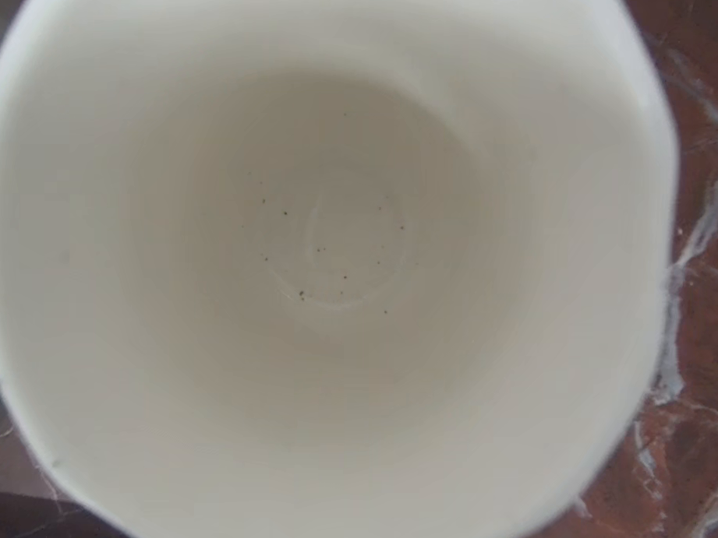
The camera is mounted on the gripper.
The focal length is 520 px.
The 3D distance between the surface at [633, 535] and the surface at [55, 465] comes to 18.5 cm.
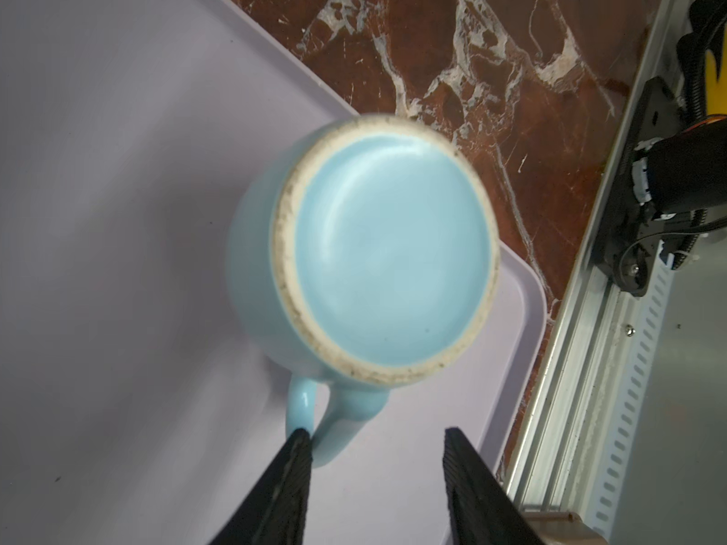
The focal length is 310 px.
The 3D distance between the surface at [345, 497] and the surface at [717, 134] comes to 35.4 cm.
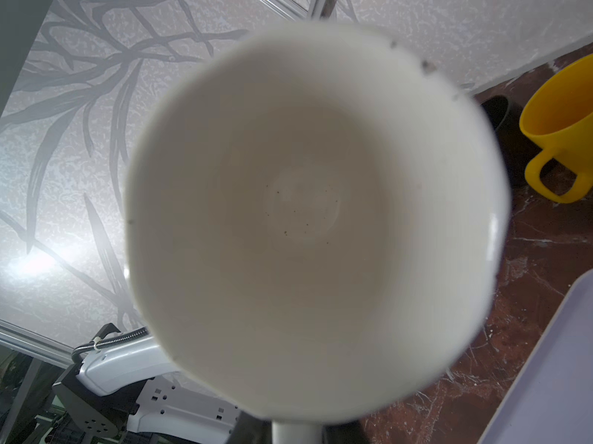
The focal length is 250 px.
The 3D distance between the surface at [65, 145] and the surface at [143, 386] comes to 58.8 cm.
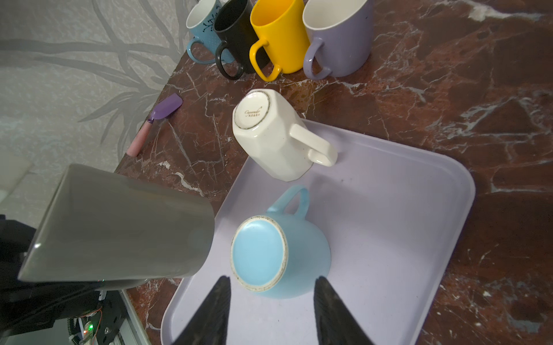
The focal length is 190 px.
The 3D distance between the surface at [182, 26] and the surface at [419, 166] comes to 77.0 cm.
